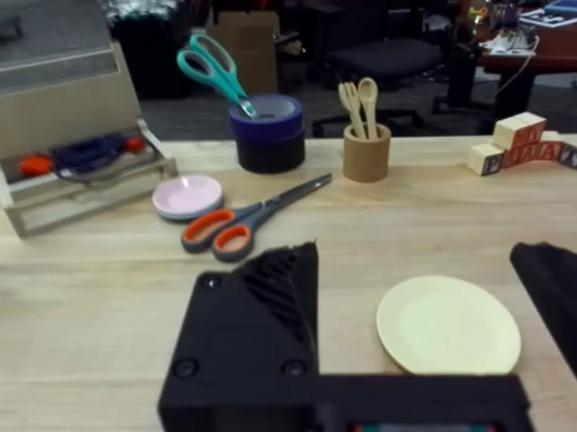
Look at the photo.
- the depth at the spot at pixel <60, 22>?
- 5.346 meters
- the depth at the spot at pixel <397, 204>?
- 0.513 meters
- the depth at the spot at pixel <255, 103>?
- 0.601 meters
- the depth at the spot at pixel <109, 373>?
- 0.348 meters
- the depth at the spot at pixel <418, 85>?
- 3.196 meters
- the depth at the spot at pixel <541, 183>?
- 0.536 meters
